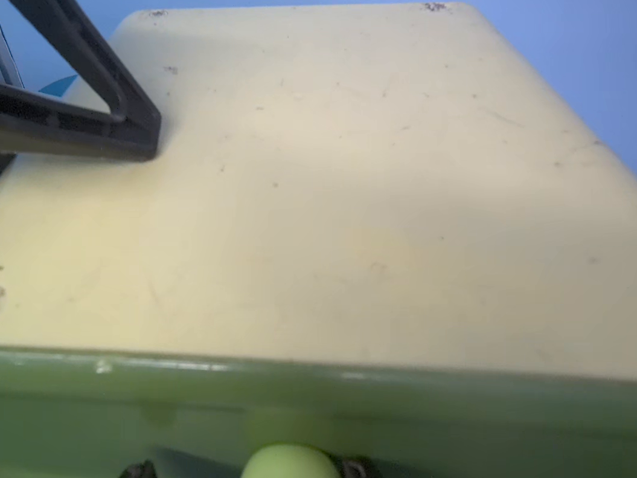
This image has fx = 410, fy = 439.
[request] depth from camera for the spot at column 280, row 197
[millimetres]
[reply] 107 millimetres
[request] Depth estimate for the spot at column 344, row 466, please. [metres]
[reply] 0.088 metres
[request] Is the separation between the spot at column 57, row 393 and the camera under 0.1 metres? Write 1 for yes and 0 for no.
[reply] 1
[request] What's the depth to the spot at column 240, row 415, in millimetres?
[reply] 77 millimetres
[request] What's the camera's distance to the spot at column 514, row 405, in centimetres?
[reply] 8.0 centimetres
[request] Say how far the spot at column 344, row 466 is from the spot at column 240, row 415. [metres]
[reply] 0.027 metres
